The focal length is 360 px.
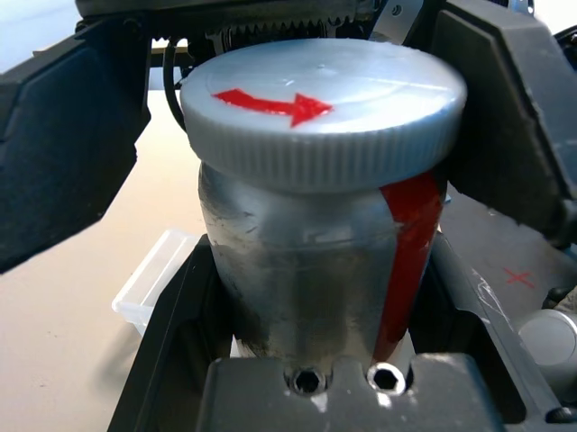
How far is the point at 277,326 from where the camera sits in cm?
8.7

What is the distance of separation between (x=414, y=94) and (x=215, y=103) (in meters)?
0.04

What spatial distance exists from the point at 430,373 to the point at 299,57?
6.9 centimetres

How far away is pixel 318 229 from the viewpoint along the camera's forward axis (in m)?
0.07

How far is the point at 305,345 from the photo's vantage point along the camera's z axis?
89mm

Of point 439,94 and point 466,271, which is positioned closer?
point 439,94

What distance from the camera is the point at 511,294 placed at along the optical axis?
108.7 centimetres

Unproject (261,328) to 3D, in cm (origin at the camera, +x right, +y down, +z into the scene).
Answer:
(-0.8, 2.9, 9.1)

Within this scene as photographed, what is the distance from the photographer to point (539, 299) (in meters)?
1.07

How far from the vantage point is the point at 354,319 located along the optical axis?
0.08 m

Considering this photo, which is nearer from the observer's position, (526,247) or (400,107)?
(400,107)

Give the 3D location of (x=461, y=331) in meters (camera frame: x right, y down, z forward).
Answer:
(0.042, 0.028, 0.086)

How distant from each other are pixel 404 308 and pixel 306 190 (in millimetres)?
49

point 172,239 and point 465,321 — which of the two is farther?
point 172,239

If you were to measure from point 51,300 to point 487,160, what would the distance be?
34.8 centimetres

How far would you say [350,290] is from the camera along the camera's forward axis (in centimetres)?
7.7

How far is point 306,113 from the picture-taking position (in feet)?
0.20

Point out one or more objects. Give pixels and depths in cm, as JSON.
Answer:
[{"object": "bottle", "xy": [306, 270], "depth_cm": 7.3}]
